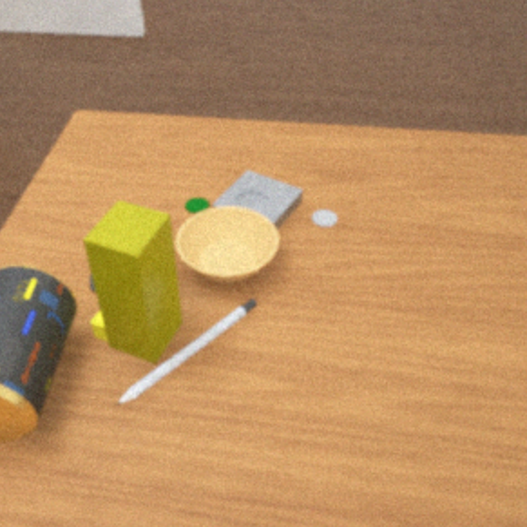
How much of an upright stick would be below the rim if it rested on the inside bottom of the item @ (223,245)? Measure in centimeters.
2.4 cm
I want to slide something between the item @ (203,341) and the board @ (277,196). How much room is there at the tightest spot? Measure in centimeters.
8.1 cm
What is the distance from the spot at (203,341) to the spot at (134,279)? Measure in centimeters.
9.8 cm
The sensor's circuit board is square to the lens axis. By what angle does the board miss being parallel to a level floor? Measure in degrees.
45 degrees
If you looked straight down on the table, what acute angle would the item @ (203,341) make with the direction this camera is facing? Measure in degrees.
43 degrees
